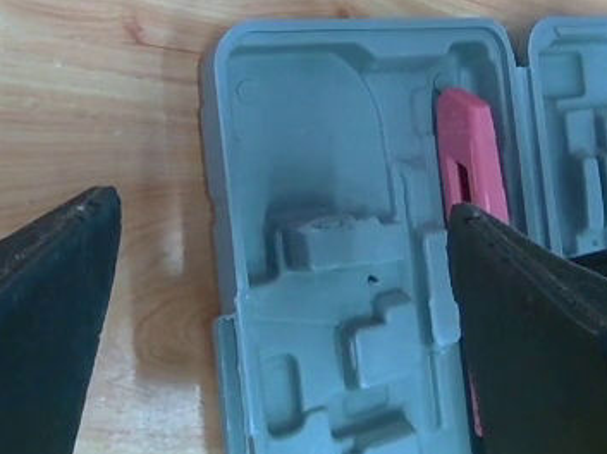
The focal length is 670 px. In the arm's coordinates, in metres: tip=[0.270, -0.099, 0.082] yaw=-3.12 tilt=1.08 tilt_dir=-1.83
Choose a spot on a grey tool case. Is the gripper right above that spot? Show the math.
Grey tool case: at (336, 336)
Going straight down, the gripper lands at: (178, 213)
Offset right in the image ≈ 0.053 m
Offset up in the image ≈ -0.040 m
Image right, in the arm's axes = (cos(yaw), sin(yaw)) = (cos(-3.12), sin(-3.12)) = (-1.000, -0.022)
Image up, in the arm's axes = (-sin(yaw), cos(yaw)) = (0.022, -1.000)
Move = offset right × image right + offset up × image up = 0.053 × (-1.000, -0.022) + (-0.040) × (0.022, -1.000) = (-0.054, 0.039) m
Target = tip + move = (0.270, -0.099) + (-0.054, 0.039) = (0.216, -0.060) m
Distance to move = √((-0.054)² + 0.039²) = 0.067 m
Lined up (within 0.02 m)? 0.067 ≥ 0.02, so no
